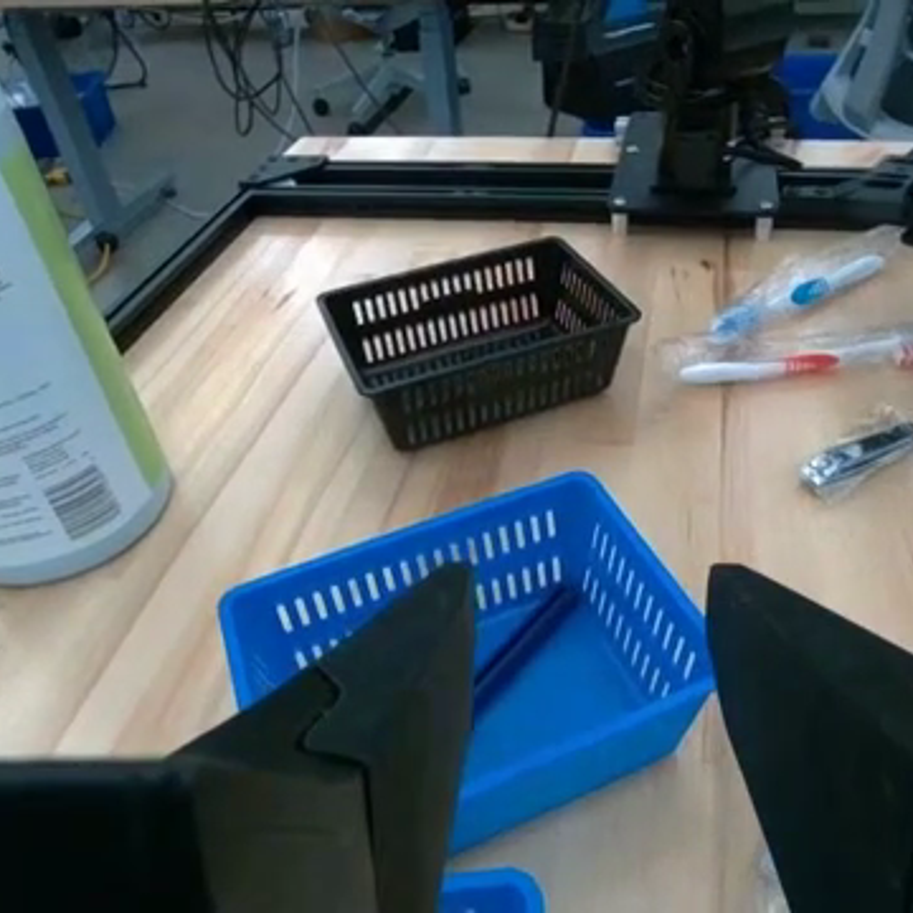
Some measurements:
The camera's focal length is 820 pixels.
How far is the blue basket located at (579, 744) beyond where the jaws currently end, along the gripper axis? Approx. 11.1 cm.
